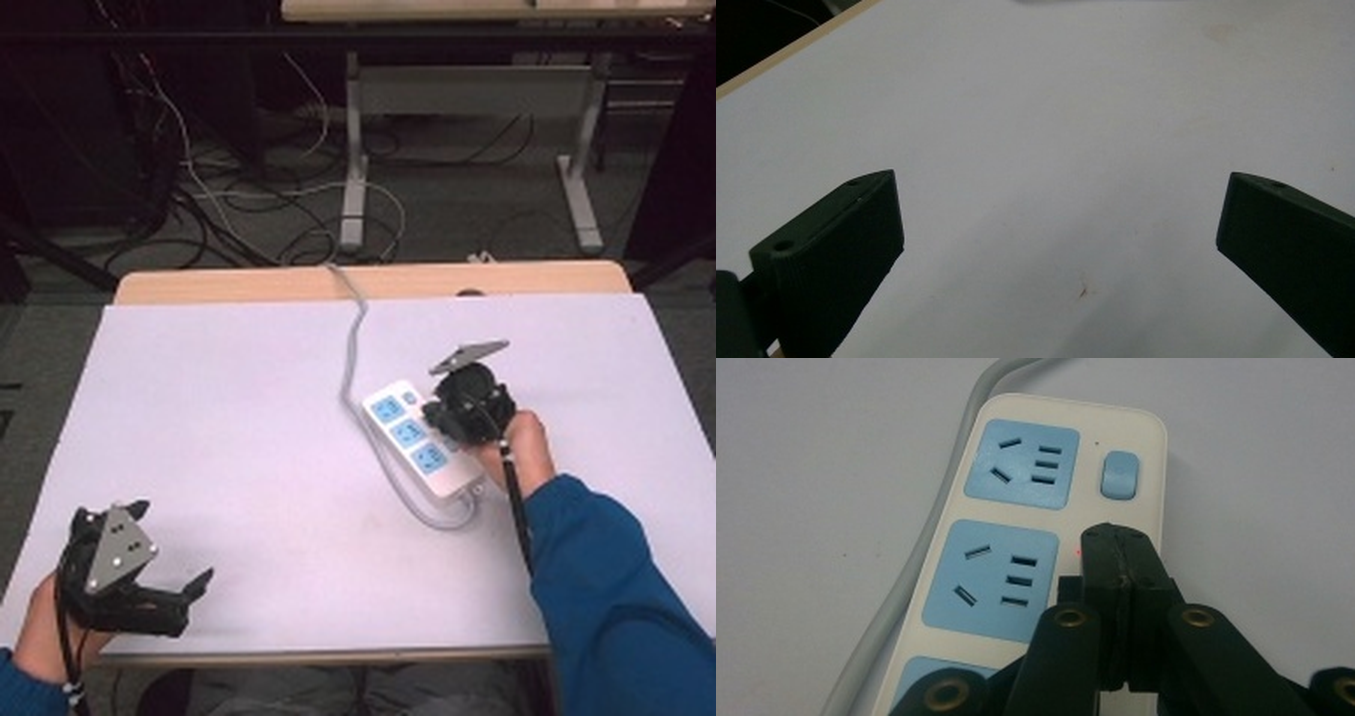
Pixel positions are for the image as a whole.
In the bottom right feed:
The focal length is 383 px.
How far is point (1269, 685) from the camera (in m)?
0.05
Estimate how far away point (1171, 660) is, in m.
0.07
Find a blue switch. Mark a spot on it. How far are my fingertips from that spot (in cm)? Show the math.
Where the fingertips would meet: at (1107, 558), depth ≈ 11.2 cm
Blue switch: at (1120, 474), depth ≈ 12.5 cm
Ahead = object depth - fingertip depth = 12.5 - 11.2 = 1.3 cm
Right of the fingertips ≈ 0.5 cm
Down from the fingertips ≈ -2.7 cm
Total distance = √(ahead² + right² + down²) = √(1.3² + 0.5² + (-2.7)²) = 3.0 cm
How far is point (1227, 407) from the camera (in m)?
0.18
